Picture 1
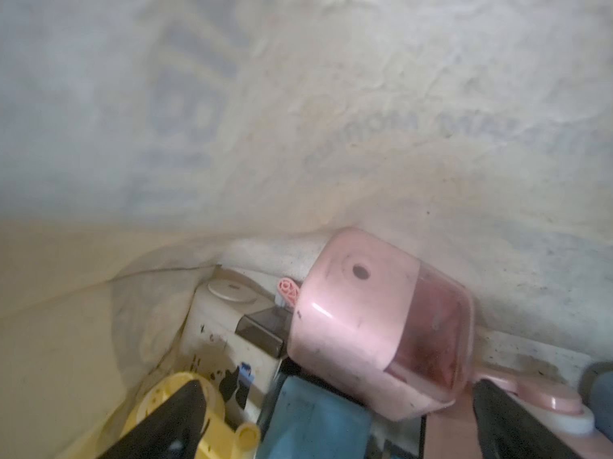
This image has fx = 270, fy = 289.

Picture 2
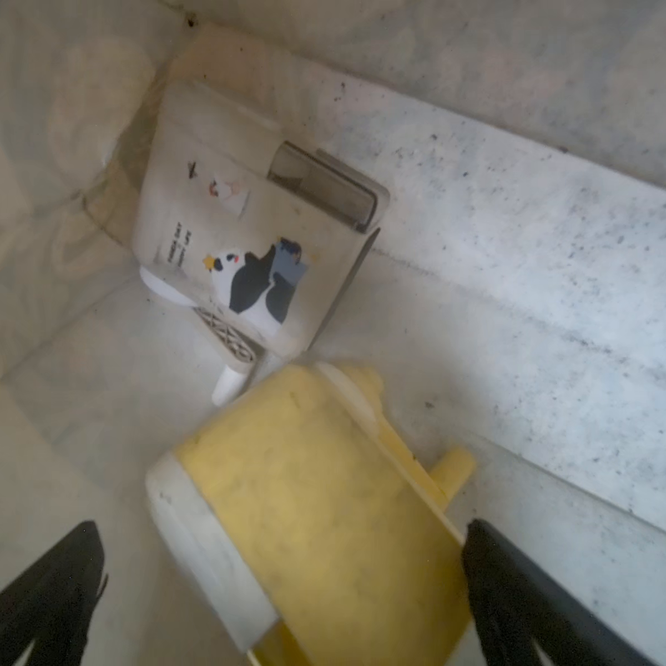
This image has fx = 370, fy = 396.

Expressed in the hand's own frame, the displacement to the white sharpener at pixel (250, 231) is 0.4 inches left, 2.3 inches up and 2.6 inches forward.
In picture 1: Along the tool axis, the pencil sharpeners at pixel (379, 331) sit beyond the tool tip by 0.8 inches.
